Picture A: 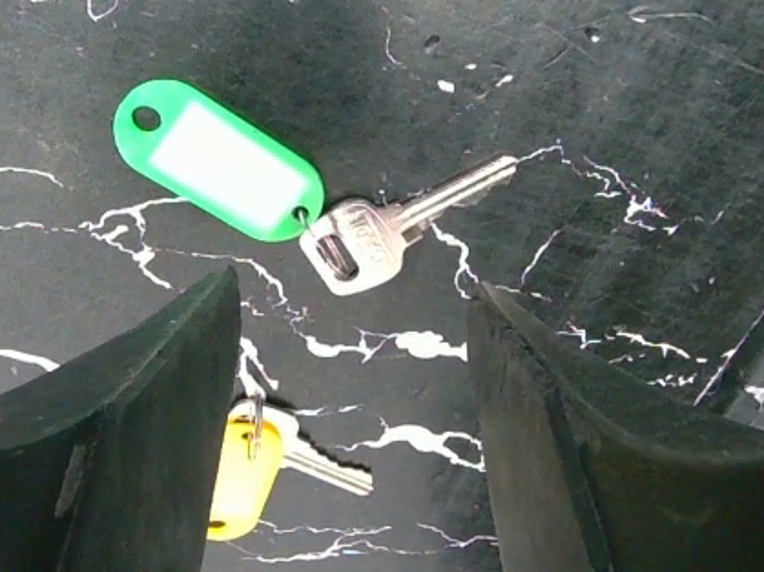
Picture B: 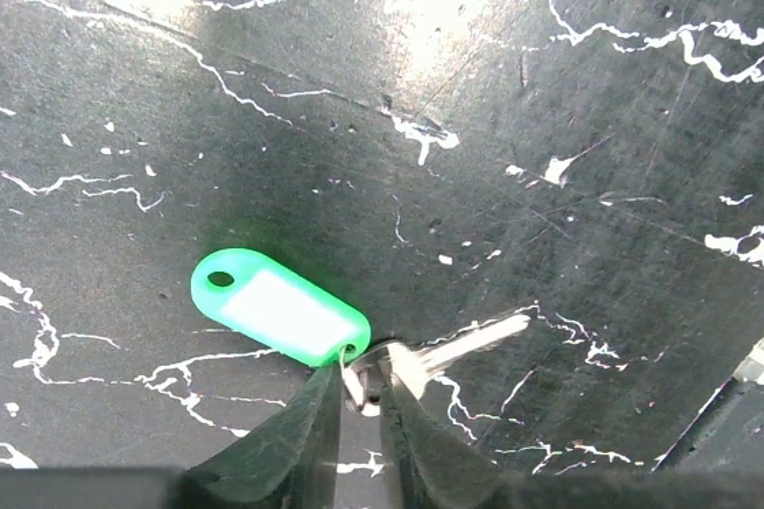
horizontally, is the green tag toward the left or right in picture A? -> left
